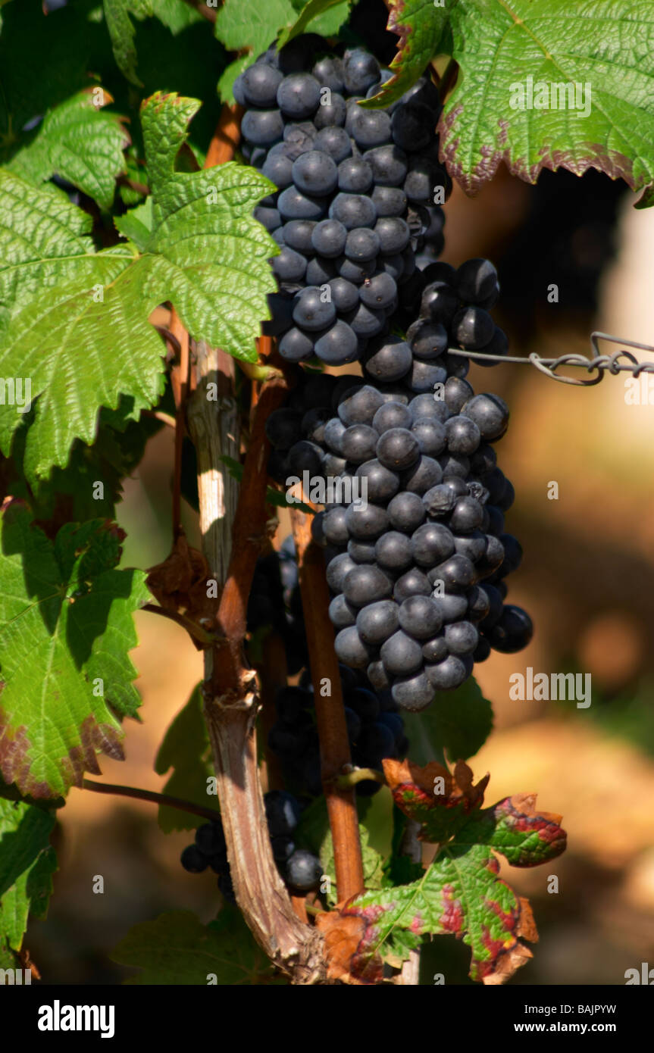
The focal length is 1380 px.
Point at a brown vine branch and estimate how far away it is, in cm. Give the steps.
Position in the image: (226, 657)
Endpoints: (226, 107), (270, 960)
Apparent size = sqrt((270 - 226)^2 + (960 - 107)^2) = 854 px
Actual size: about 29.4 cm
Distance from the camera = focal length * actual size / apparent size = 1380 * 29.4 / 854 = 47.5 cm
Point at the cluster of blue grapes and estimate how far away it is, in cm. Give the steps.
Position in the image: (408, 523)
Endpoints: (427, 289), (446, 686)
Apparent size = sqrt((446 - 427)^2 + (686 - 289)^2) = 397 px
Actual size: about 12.8 cm
Distance from the camera = focal length * actual size / apparent size = 1380 * 12.8 / 397 = 44.5 cm
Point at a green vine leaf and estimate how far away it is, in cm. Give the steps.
Position in the image: (449, 880)
Endpoints: (354, 982), (529, 794)
Apparent size = sqrt((529 - 354)^2 + (982 - 794)^2) = 257 px
Actual size: about 8.9 cm
Distance from the camera = focal length * actual size / apparent size = 1380 * 8.9 / 257 = 47.8 cm
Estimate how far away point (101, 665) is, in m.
0.450
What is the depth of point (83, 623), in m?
0.462
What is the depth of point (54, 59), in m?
0.478
